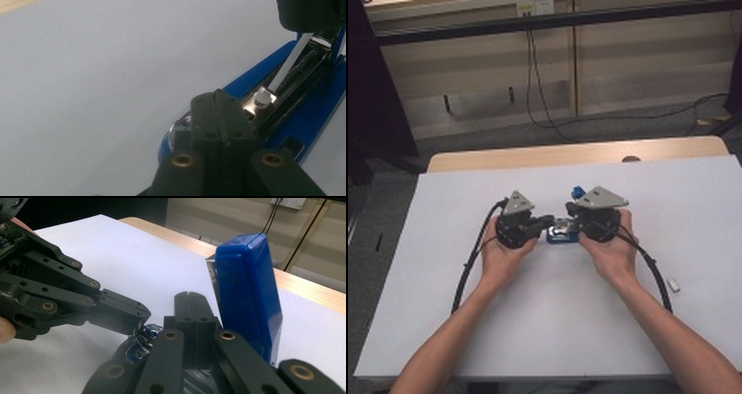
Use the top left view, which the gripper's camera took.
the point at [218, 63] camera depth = 19cm
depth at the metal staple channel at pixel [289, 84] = 13cm
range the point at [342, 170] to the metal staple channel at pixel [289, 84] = 5cm
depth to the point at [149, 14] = 23cm
